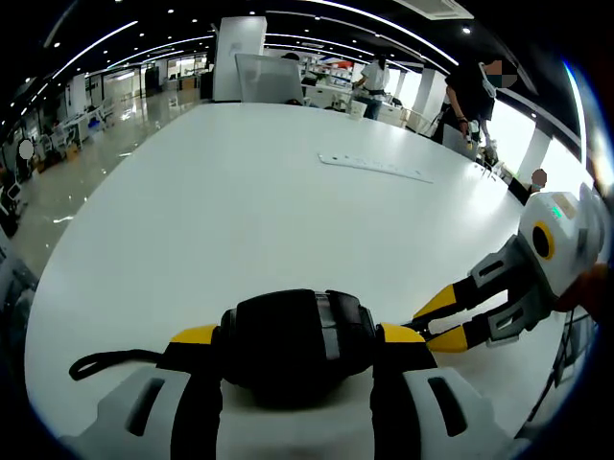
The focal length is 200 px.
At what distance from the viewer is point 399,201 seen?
0.336 meters

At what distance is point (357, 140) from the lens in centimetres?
55.5

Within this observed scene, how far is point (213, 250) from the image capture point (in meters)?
0.206

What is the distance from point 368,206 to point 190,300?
27.5cm

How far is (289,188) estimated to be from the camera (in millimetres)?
307

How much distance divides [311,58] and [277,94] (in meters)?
5.040

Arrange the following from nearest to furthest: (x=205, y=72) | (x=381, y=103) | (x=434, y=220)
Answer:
(x=434, y=220), (x=381, y=103), (x=205, y=72)

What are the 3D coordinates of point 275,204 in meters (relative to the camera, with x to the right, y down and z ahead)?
(-0.036, -0.037, 0.275)

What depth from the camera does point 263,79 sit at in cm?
83.0

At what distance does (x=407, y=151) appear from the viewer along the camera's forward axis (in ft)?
1.963

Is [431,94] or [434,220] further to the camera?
[431,94]

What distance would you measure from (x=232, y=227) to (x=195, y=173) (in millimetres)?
161

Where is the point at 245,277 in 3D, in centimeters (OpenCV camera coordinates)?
(-5.6, 4.5, 19.0)

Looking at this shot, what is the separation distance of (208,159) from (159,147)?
206 mm

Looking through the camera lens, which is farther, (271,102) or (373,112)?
(373,112)

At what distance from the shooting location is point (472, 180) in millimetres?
619

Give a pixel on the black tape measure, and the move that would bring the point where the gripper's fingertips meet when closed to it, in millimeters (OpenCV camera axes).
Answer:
[288,316], offset (-9, -24, -38)

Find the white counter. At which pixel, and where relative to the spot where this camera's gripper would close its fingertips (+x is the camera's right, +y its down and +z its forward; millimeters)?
(241, 192), offset (-94, -117, 170)

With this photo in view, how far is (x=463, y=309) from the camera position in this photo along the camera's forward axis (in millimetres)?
134
